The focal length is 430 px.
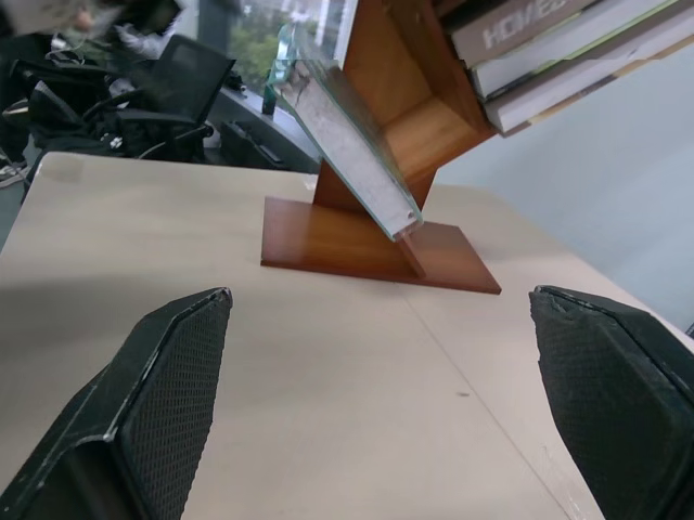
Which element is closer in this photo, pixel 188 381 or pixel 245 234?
pixel 188 381

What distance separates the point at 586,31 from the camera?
1.186 feet

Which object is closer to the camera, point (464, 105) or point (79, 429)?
point (79, 429)

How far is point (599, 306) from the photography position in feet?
0.263

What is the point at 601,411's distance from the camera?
7.3 cm

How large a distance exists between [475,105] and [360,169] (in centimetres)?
14.1

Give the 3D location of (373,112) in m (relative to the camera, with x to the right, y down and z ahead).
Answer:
(0.041, -0.186, 0.533)

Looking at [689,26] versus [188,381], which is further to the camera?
[689,26]

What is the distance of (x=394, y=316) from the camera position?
412mm

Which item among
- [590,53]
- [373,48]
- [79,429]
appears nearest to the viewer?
[79,429]

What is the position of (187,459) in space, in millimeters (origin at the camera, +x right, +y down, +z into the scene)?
(-26, 34, 73)

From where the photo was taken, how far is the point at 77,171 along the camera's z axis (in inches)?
21.00

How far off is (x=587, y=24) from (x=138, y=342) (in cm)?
43.6

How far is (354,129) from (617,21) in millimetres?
254

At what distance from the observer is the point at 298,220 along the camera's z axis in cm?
52.0

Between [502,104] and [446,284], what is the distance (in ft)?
0.629

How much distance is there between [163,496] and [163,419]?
1.2 cm

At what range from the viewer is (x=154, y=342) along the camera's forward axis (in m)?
0.071

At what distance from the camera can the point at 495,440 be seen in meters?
0.308

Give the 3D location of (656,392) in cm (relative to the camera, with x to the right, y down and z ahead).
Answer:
(4.6, 1.9, 6.1)

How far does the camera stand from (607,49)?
36.1cm

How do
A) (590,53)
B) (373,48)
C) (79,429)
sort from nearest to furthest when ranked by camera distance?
(79,429) < (590,53) < (373,48)

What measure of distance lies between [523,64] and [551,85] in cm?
3.1
